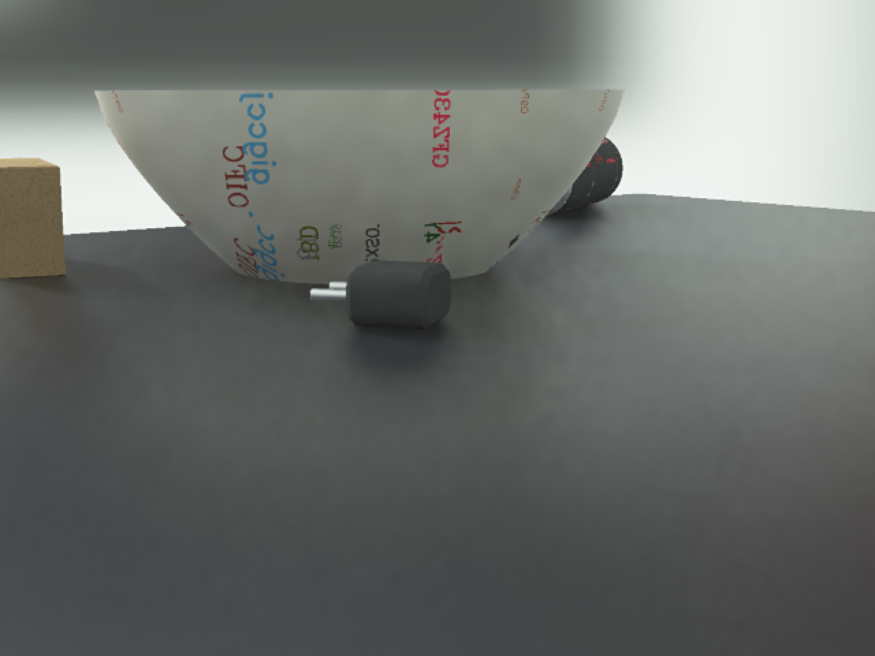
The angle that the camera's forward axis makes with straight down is 80°.
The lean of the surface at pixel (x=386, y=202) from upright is 38°.
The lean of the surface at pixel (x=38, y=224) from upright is 0°.
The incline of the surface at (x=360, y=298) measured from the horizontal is 89°.
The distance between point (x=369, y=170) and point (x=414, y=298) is 85 mm.
